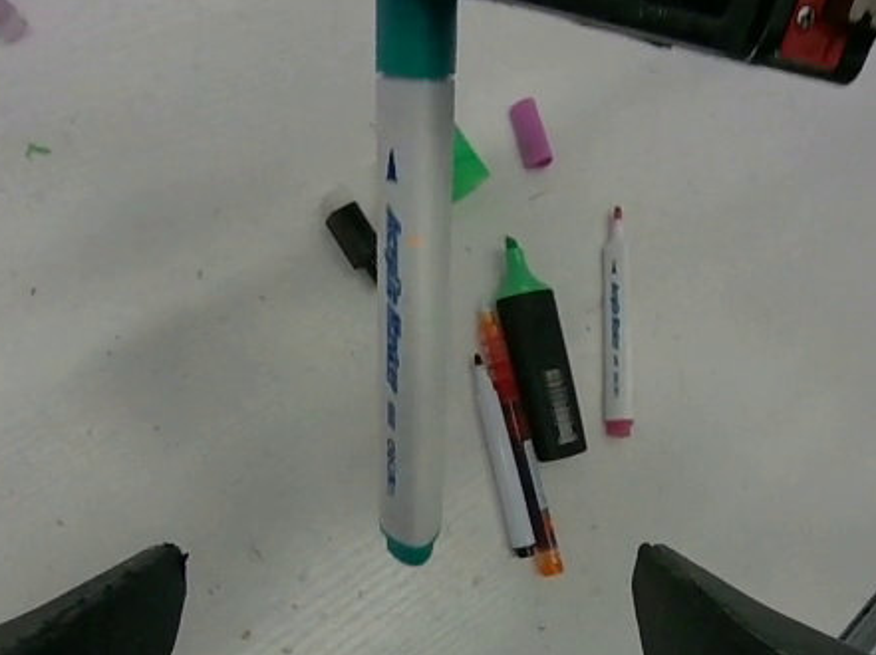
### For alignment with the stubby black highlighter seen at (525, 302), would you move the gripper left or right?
right

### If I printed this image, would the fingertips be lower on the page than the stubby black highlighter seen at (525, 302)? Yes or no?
yes

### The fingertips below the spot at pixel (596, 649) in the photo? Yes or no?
no

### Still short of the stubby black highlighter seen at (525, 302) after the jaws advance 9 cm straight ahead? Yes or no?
yes

